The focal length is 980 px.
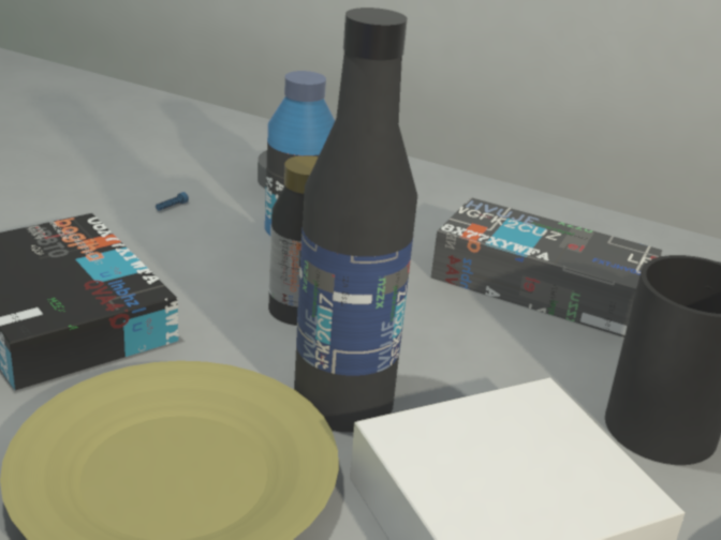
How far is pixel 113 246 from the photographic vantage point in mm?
656

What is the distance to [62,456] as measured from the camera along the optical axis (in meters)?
0.51

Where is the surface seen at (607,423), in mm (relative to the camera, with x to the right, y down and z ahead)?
(147, 92, 579)

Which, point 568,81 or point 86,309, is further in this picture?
point 568,81

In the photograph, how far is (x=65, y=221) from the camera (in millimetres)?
682

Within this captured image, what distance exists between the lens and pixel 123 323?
23.33 inches

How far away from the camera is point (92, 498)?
493 mm

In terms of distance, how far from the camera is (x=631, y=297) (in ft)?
2.14

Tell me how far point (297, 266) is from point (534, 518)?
0.798 feet

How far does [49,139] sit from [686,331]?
0.60 meters

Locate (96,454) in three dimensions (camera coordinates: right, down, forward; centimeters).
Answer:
(-14.0, 9.8, 52.1)

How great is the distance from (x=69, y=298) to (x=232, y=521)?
0.19 m

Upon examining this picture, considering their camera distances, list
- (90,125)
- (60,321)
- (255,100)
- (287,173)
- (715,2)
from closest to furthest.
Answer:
(60,321)
(287,173)
(715,2)
(90,125)
(255,100)

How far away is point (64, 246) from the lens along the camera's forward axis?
0.65m

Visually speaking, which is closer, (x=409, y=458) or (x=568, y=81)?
(x=409, y=458)

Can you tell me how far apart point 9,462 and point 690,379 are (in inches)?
14.07

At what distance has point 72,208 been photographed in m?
0.77
